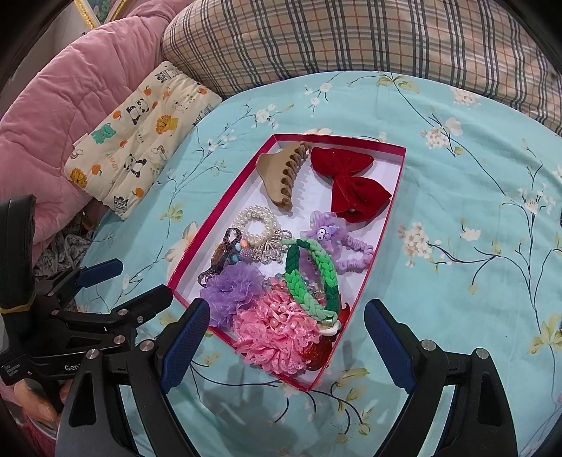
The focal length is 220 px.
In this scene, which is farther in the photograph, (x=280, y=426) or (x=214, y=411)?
(x=214, y=411)

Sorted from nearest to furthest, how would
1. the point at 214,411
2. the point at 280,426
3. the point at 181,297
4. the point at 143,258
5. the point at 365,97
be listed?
the point at 280,426
the point at 214,411
the point at 181,297
the point at 365,97
the point at 143,258

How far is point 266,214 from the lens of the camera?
267 mm

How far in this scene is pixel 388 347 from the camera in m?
0.077

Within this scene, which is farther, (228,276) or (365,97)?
(365,97)

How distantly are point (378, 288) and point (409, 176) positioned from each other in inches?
6.01

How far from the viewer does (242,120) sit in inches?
16.45

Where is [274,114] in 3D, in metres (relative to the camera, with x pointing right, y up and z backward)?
(-0.022, 0.253, -0.380)

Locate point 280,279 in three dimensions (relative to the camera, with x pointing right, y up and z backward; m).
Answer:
(-0.004, -0.037, -0.207)

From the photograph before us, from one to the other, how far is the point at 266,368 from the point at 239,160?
1.124 ft

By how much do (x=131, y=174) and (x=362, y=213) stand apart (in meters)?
0.531

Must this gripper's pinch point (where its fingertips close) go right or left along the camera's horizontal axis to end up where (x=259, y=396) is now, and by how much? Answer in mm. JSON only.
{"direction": "left", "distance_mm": 25}

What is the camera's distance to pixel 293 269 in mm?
183

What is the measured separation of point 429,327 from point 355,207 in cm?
14.3

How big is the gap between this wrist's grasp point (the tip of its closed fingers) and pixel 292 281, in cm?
4.8

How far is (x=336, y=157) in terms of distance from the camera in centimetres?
26.7

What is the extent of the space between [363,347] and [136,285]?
0.353 m

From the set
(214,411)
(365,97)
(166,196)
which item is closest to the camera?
(214,411)

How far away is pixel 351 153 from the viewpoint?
0.272 m

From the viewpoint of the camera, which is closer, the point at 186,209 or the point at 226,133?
the point at 186,209

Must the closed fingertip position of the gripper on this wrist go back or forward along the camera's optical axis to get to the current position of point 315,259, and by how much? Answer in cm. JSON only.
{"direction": "forward", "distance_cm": 6.1}

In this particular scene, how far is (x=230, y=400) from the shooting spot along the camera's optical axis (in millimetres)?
164

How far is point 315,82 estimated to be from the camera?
1.149 ft

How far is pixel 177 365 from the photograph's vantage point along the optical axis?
0.068 metres

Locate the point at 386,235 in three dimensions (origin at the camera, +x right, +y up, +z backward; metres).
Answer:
(0.108, 0.006, -0.214)

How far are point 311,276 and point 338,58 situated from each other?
42.9 cm

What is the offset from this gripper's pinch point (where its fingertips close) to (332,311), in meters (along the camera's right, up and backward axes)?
(0.036, -0.018, -0.030)
